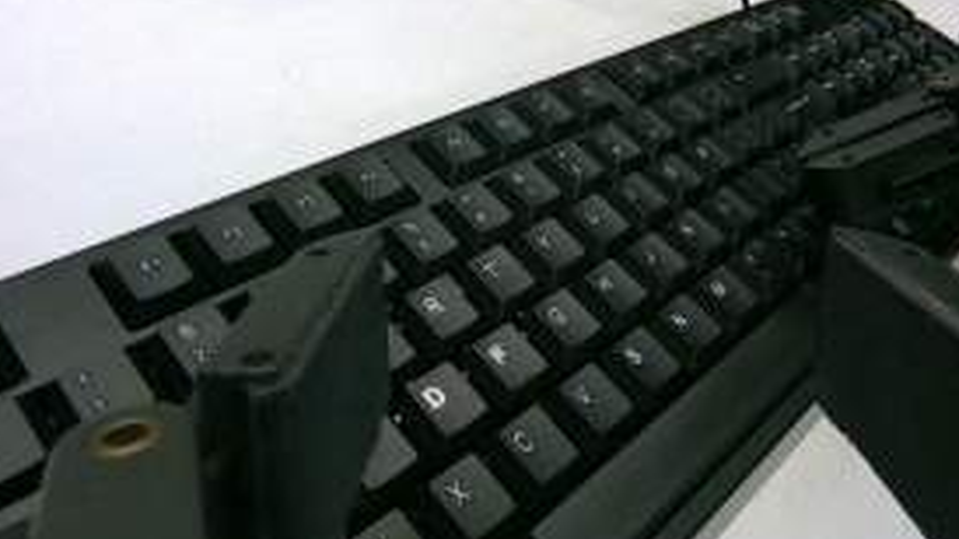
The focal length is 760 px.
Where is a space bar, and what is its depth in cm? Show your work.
Position in the image: (586, 537)
Opposite edges: (657, 421), (709, 473)
Size in the image = sqrt((709 - 657)^2 + (473 - 421)^2) = 74 px
Physical size: about 1.6 cm
Depth = focal length * physical size / size in the image = 760 * 1.6 / 74 = 16.4 cm
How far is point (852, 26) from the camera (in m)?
0.347
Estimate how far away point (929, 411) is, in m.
0.080
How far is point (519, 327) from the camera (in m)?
0.181
